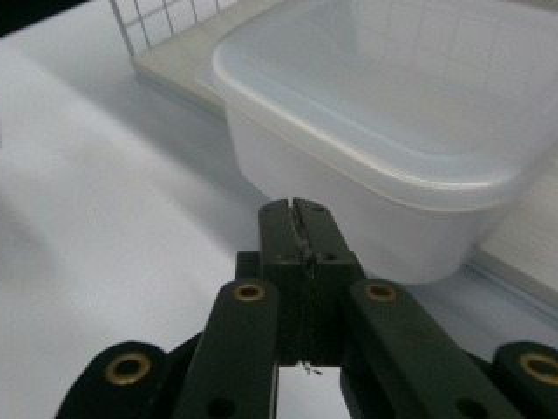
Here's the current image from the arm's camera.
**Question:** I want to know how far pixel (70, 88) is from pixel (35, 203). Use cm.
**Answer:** ~12.0 cm.

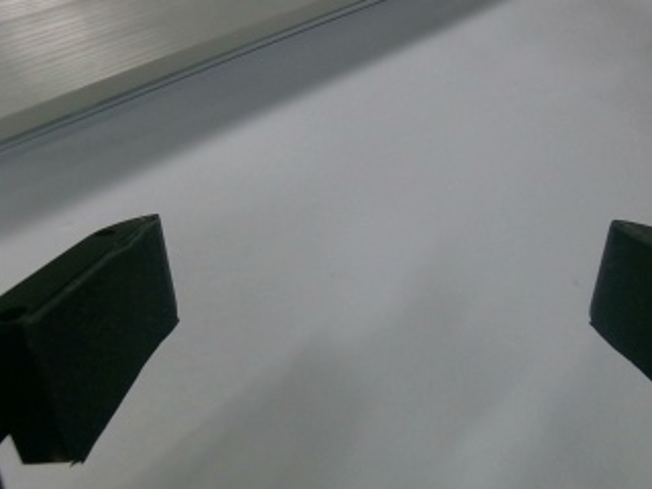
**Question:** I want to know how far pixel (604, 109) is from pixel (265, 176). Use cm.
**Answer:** ~18.5 cm.

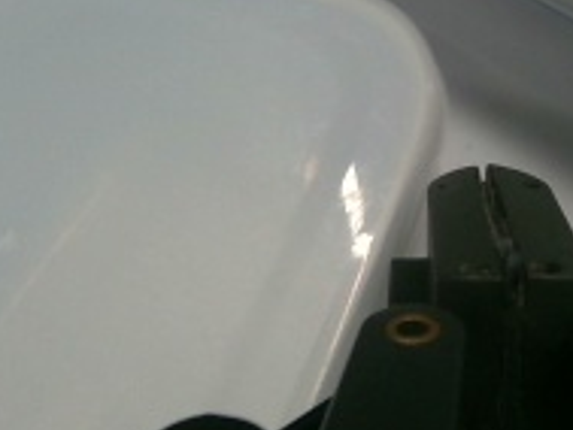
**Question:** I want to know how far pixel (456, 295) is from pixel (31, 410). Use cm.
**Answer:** ~11.8 cm.

